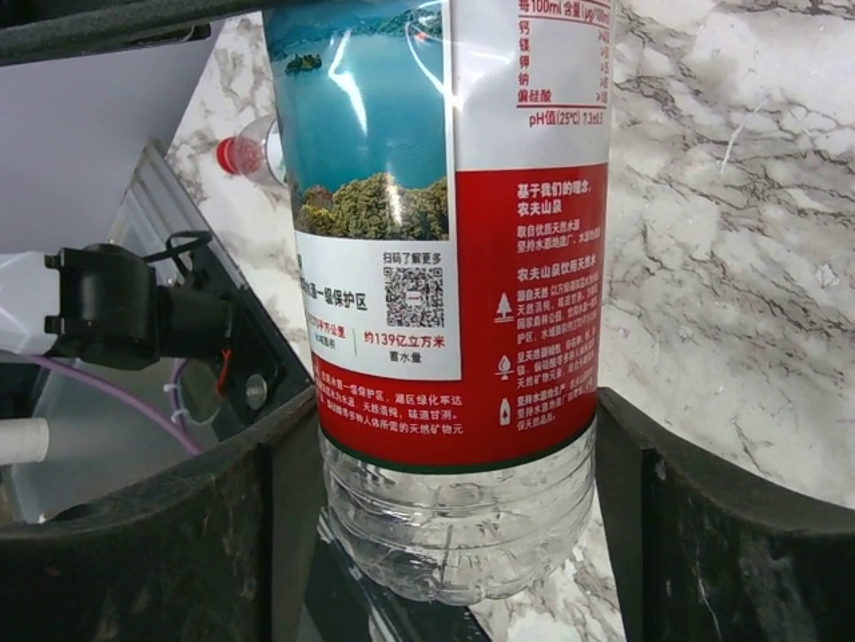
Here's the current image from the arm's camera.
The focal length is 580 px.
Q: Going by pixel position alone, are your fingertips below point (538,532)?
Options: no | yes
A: no
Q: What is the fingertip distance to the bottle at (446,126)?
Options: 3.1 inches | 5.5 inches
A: 3.1 inches
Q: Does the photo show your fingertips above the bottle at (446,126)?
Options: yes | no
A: no
